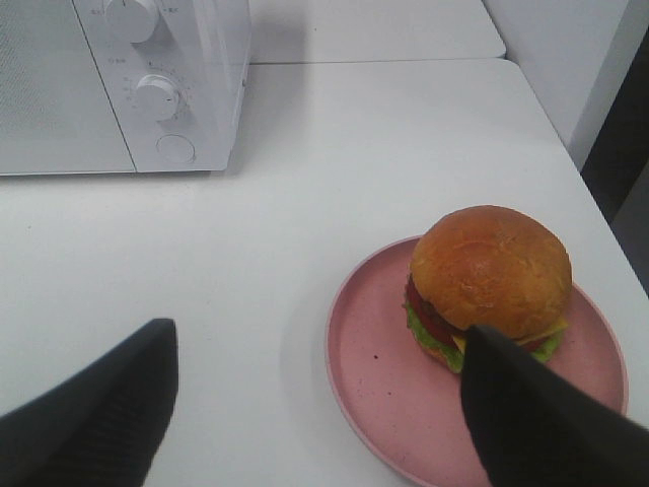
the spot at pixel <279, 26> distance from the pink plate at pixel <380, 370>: 0.561 metres
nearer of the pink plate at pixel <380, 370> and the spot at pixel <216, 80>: the pink plate at pixel <380, 370>
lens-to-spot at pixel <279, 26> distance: 0.752 metres
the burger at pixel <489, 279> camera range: 0.322 metres
